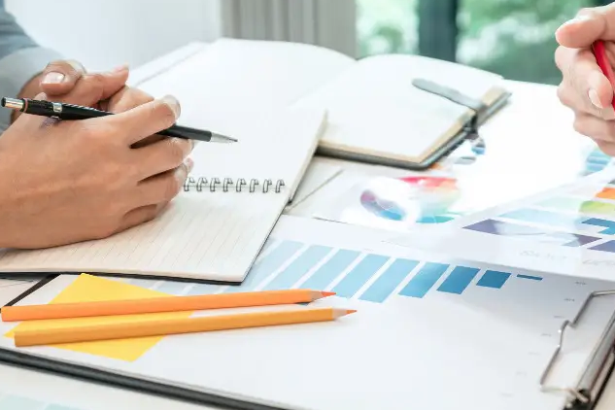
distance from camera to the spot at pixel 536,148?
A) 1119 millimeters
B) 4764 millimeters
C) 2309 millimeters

A)

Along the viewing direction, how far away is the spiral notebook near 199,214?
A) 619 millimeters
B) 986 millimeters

B)

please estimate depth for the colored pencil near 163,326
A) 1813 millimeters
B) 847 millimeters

B)

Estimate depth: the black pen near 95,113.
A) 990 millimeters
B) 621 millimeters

A)

